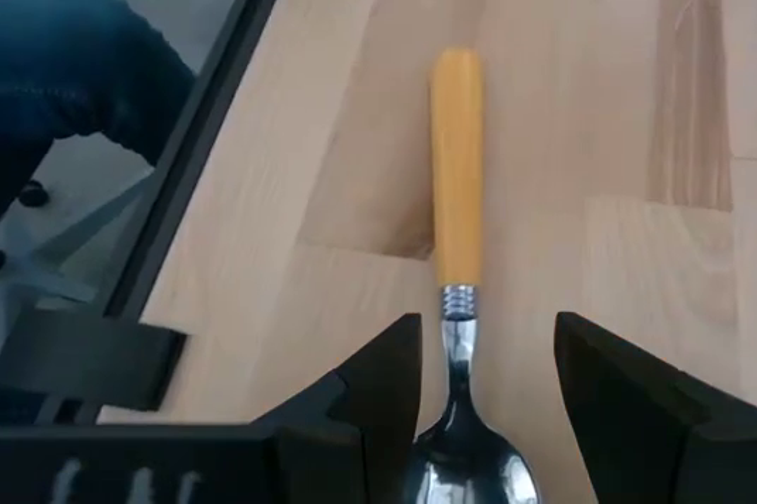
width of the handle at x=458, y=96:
16 mm
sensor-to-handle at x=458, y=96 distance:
161 mm
